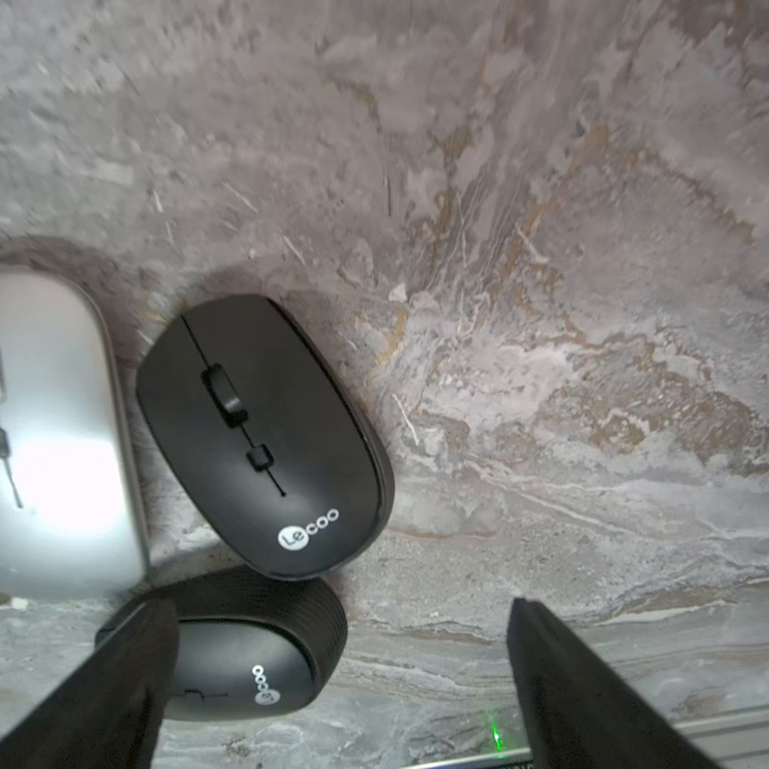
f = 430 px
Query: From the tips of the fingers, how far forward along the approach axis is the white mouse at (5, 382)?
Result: 4.0 centimeters
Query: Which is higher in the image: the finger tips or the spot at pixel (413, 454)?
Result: The spot at pixel (413, 454)
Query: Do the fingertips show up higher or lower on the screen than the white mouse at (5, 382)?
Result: Lower
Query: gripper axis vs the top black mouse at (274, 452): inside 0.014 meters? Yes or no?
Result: No
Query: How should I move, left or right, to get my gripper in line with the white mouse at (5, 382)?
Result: Left
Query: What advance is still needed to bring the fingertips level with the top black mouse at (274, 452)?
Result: 4.1 centimeters
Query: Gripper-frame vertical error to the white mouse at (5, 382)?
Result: Up: 3.5 centimeters
